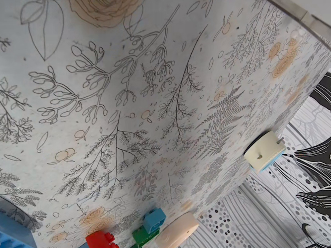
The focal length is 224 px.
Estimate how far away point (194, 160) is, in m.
0.35
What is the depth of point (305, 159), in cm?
67.8
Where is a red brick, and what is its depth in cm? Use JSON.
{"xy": [102, 247], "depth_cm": 28.8}
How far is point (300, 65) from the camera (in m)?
0.34
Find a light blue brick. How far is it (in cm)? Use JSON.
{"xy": [154, 220], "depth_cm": 37.5}
